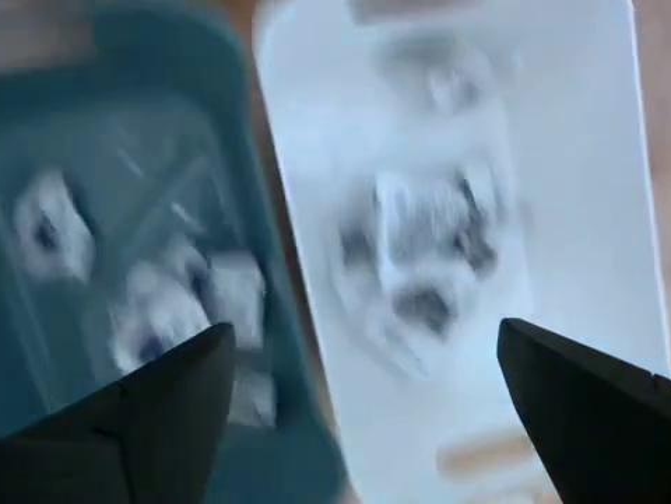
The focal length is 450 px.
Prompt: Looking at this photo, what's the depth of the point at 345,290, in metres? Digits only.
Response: 0.222

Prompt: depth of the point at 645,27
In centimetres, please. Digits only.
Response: 25.9

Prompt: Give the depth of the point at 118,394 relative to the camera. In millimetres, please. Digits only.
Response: 69

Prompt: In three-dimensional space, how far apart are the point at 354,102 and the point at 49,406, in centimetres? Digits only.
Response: 21.2

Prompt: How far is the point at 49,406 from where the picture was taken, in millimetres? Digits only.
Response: 216

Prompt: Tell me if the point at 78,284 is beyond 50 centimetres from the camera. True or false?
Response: False

